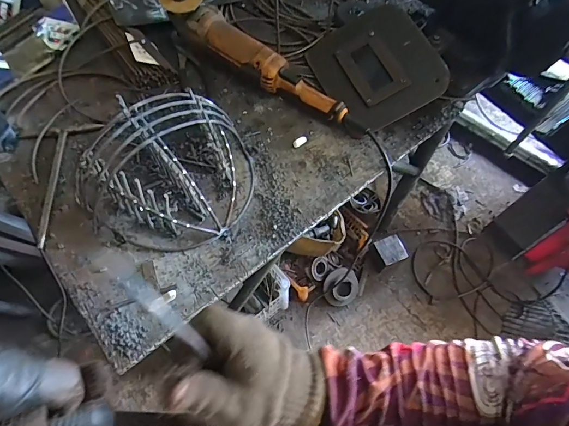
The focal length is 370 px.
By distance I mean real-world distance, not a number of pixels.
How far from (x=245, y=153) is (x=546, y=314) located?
131.9cm

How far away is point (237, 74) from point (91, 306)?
1.497ft

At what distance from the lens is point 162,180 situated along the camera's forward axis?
22.25 inches

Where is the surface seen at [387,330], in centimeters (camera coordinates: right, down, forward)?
(37.2, 42.5, 132.1)

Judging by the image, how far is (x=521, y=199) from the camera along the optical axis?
4.343 ft

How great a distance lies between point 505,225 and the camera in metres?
1.40

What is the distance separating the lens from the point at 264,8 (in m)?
0.76

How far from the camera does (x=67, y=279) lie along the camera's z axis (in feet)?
1.58

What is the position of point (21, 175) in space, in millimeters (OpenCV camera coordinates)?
(-401, -57, 563)

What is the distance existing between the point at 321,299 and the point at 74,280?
37.87 inches

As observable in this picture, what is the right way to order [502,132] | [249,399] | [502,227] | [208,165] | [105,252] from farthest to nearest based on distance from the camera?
[502,132] → [502,227] → [208,165] → [105,252] → [249,399]

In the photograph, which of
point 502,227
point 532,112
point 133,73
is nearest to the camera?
point 133,73

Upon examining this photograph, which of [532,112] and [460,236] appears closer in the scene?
[532,112]

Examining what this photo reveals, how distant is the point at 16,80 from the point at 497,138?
67.64 inches

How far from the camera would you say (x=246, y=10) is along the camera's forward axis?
2.494ft

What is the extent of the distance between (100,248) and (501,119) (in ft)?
5.91

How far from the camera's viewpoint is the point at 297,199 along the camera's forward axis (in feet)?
1.81

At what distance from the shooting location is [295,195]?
555 millimetres

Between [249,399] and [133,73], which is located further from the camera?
[133,73]

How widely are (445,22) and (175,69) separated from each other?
19.13 inches

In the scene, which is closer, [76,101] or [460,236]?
[76,101]

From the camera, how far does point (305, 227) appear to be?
528 mm

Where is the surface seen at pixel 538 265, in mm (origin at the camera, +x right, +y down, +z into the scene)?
(968, 198, 1390)
